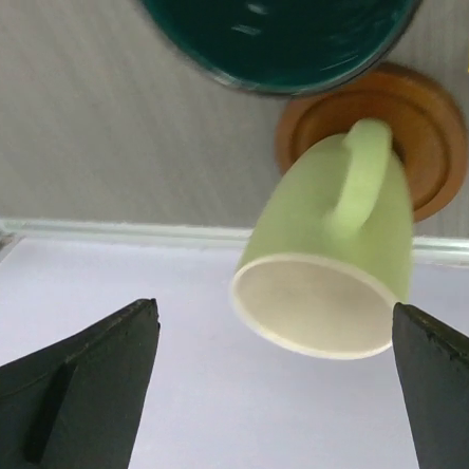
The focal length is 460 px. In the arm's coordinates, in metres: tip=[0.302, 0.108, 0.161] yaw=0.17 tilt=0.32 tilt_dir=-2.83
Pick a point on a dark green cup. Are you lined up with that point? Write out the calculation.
Dark green cup: at (274, 47)
Spot straight below the gripper: (361, 85)
Offset right in the image ≈ -0.022 m
Offset up in the image ≈ 0.053 m
Image right, in the arm's axes = (cos(yaw), sin(yaw)) = (cos(0.17), sin(0.17)) = (0.986, 0.169)
Image up, in the arm's axes = (-sin(yaw), cos(yaw)) = (-0.169, 0.986)
Move = offset right · image right + offset up · image up = -0.022 · (0.986, 0.169) + 0.053 · (-0.169, 0.986) = (-0.031, 0.049) m
New position = tip + move = (0.302, 0.108) + (-0.031, 0.049) = (0.271, 0.157) m
Length of the move = √((-0.031)² + 0.049²) = 0.058 m
Lined up (within 0.02 m)? 0.058 ≥ 0.02, so no
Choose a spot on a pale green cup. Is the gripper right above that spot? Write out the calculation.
Pale green cup: at (320, 282)
Spot straight below the gripper: (361, 85)
Offset right in the image ≈ 0.005 m (measured in the arm's xy plane; from this camera angle, the point appears left of the landing spot)
Offset up in the image ≈ -0.055 m
Image right, in the arm's axes = (cos(yaw), sin(yaw)) = (cos(0.17), sin(0.17)) = (0.986, 0.169)
Image up, in the arm's axes = (-sin(yaw), cos(yaw)) = (-0.169, 0.986)
Move = offset right · image right + offset up · image up = 0.005 · (0.986, 0.169) + (-0.055) · (-0.169, 0.986) = (0.014, -0.053) m
New position = tip + move = (0.302, 0.108) + (0.014, -0.053) = (0.316, 0.055) m
Length of the move = √(0.014² + (-0.053)²) = 0.055 m
Lined up (within 0.02 m)? 0.055 ≥ 0.02, so no
